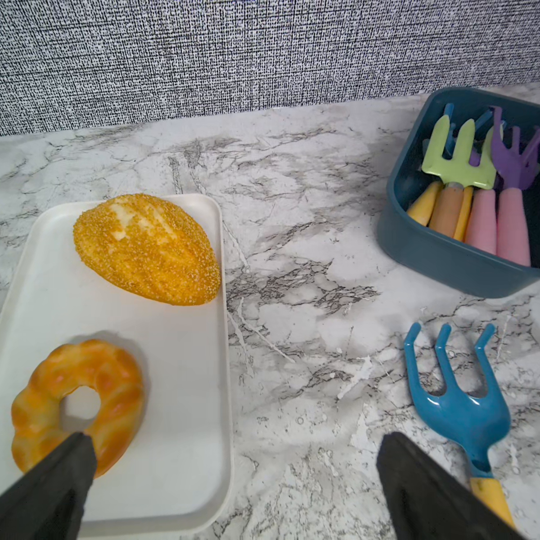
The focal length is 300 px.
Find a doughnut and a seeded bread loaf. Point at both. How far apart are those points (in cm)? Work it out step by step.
Doughnut: at (78, 402), depth ≈ 25.5 cm
Seeded bread loaf: at (146, 249), depth ≈ 27.1 cm
Gap across the image ≈ 13.2 cm
Depth gap = 27.1 - 25.5 = 1.6 cm
Total distance = √(gap across the image² + depth gap²) = √(13.2² + 1.6²) = 13.3 cm
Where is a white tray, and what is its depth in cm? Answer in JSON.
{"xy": [186, 420], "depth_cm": 24.8}
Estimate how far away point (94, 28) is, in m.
0.391
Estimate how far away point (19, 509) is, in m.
0.064
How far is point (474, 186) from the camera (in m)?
0.305
